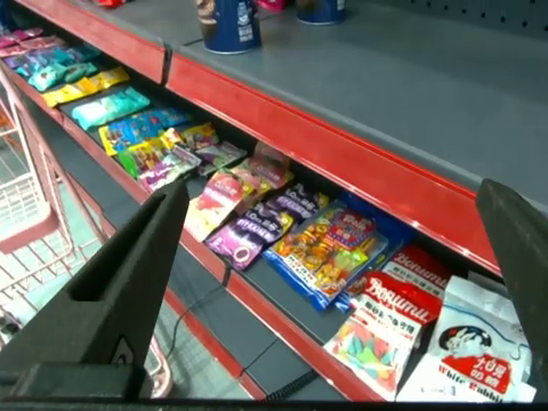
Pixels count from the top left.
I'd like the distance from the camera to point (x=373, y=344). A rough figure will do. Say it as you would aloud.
Twenty-two inches
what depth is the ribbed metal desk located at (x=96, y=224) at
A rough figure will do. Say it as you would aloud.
No ribbed metal desk visible
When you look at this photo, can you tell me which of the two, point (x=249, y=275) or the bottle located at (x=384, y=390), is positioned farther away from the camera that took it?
No bottle visible
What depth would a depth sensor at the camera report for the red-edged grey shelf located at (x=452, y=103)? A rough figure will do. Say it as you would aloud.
Twelve inches
